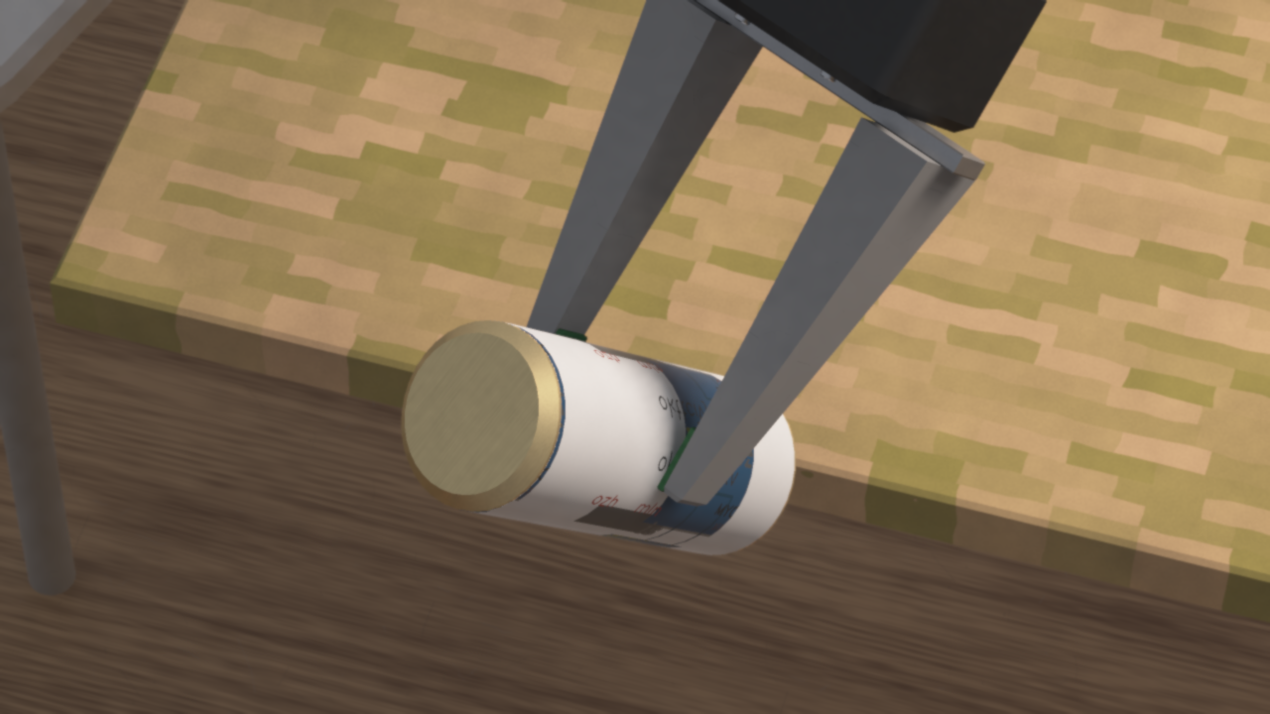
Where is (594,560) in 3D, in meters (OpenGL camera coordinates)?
(-0.024, -0.121, -2.680)

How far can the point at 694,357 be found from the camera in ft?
5.446

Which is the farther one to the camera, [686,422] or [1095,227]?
[1095,227]

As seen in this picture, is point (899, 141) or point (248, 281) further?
point (248, 281)

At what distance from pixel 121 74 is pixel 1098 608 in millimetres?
732

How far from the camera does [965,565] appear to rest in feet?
8.793

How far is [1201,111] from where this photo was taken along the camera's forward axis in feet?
5.685

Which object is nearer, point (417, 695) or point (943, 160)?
point (943, 160)

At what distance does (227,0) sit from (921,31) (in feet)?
1.941

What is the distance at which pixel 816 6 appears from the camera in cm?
124.1

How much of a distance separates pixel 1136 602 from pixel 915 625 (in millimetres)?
133

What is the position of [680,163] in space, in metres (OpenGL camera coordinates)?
(0.013, 0.056, -1.299)

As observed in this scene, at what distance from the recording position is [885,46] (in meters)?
1.227

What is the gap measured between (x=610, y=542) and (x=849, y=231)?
1454mm

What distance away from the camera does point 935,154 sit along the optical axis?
1239 mm

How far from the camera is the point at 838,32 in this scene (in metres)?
1.236

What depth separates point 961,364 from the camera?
5.442ft
